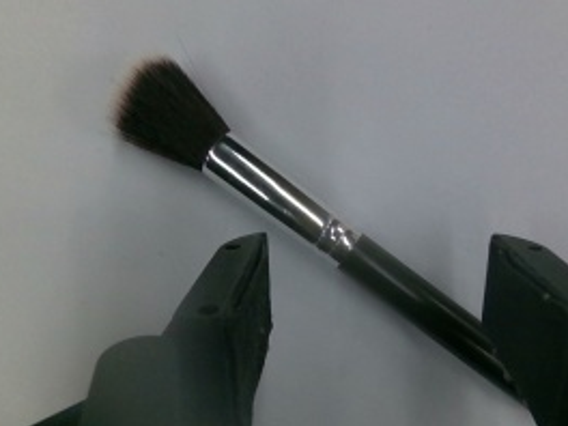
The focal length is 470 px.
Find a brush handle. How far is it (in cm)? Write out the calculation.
Location: (371, 265)
Opposite edges: (427, 332), (450, 301)
Apparent span = sqrt((450 - 427)^2 + (332 - 301)^2) = 39 px
Real span: about 1.0 cm
Distance from the camera = focal length * real span / apparent span = 470 * 1.0 / 39 = 12.1 cm
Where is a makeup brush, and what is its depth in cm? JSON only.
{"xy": [171, 123], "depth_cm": 12.5}
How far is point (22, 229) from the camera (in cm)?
13.9
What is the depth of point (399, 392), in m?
0.134
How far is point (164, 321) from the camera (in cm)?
13.7
